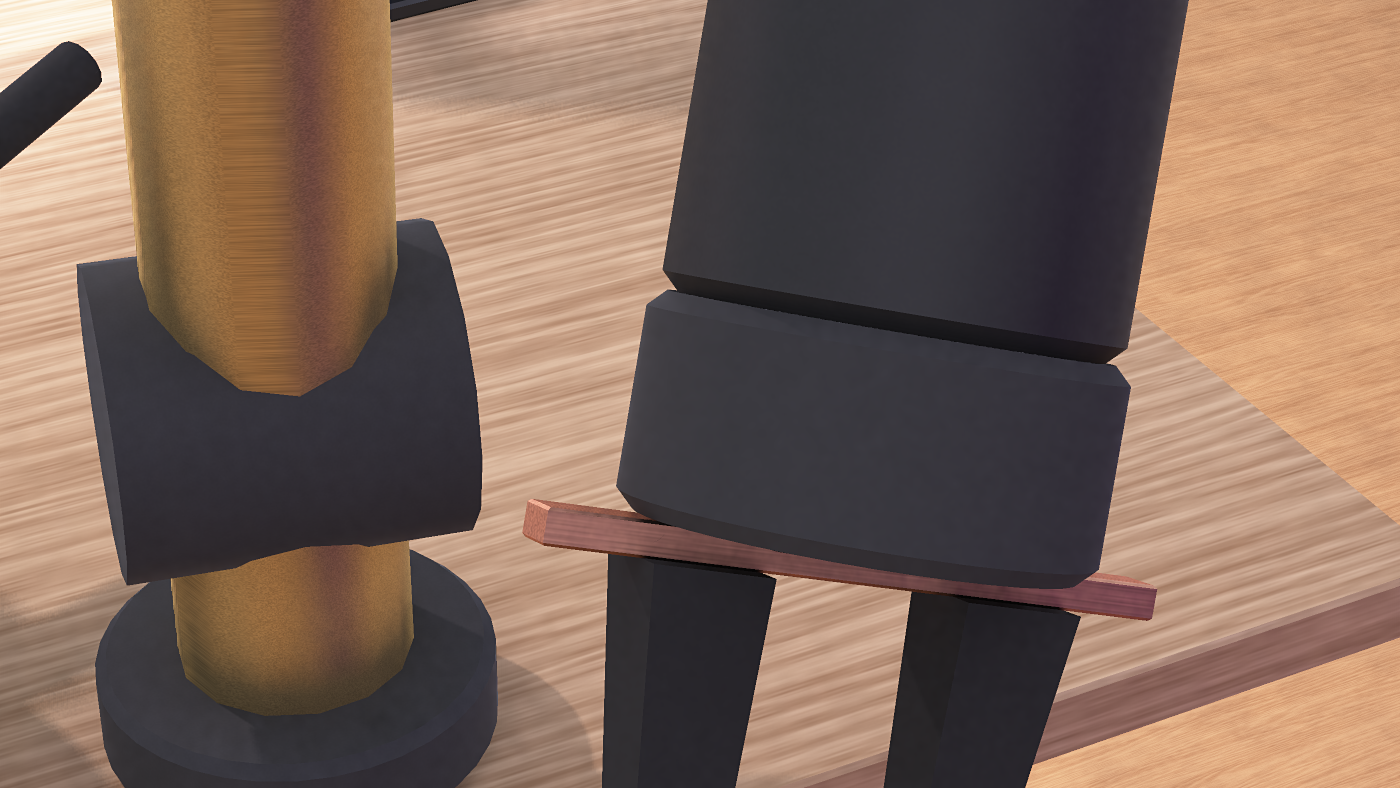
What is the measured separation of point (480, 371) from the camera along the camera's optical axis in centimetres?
121.2

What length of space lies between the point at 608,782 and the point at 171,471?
454 mm

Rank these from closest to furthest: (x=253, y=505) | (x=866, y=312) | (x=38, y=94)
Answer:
(x=866, y=312), (x=253, y=505), (x=38, y=94)

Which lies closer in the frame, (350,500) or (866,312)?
(866,312)

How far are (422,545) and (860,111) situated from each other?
69.6 centimetres

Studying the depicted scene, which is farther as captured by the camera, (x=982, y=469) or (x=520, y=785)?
(x=520, y=785)

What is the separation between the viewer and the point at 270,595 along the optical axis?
3.096ft

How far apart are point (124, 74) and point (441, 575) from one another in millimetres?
252

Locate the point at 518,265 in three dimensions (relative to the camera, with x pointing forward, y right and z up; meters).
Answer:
(1.283, -0.079, 0.056)

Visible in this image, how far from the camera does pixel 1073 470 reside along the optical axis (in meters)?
0.445

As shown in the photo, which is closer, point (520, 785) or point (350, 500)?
point (350, 500)

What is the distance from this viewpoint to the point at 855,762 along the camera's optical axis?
1.008m

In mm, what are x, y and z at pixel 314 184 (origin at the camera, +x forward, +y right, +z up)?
(856, -112, 61)

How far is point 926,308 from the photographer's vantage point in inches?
17.03

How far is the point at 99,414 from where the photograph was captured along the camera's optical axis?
0.940 m

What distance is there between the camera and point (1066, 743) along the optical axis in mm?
1054

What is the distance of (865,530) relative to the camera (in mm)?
433

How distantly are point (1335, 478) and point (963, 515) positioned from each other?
2.461ft

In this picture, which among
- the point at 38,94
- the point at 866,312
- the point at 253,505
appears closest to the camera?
the point at 866,312

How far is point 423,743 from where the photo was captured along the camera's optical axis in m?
0.965

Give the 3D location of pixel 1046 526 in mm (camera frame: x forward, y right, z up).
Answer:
(443, 52, -20)

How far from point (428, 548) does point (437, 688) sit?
13.2 centimetres

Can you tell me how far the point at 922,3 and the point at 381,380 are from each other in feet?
1.628
